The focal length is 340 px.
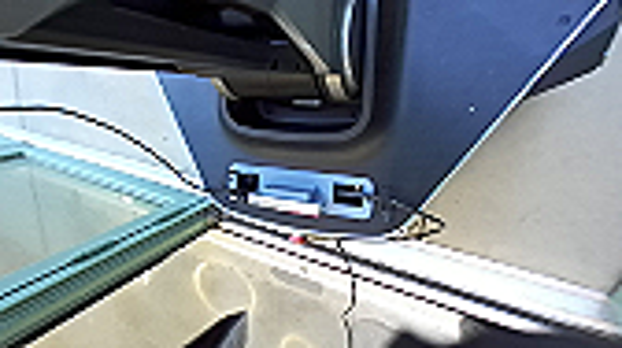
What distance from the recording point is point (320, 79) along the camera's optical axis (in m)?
0.338

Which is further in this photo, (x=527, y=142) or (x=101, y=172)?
(x=101, y=172)

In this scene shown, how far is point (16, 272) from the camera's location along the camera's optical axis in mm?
656

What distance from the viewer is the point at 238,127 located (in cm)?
47.4

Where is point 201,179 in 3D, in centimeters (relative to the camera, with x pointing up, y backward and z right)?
(-0.9, -55.5, -17.9)

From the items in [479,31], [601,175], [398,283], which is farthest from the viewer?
[398,283]

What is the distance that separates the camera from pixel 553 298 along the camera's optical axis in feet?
2.069

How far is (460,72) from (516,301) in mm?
513

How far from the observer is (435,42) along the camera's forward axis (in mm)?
356

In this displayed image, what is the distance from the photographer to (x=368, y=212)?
42.0 centimetres

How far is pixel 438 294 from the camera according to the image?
70.2cm

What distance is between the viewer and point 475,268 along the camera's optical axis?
27.31 inches

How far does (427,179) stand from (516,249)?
0.407 meters

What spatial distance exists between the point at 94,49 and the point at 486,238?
716 millimetres

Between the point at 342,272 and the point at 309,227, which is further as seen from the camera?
the point at 342,272

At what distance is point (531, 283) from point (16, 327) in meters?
0.951

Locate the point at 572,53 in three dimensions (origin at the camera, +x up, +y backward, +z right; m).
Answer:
(0.120, -0.331, 0.260)

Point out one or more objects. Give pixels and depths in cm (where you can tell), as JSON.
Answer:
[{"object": "glass door panel", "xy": [83, 223]}, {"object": "sill strip", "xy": [464, 272], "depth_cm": 69.6}]
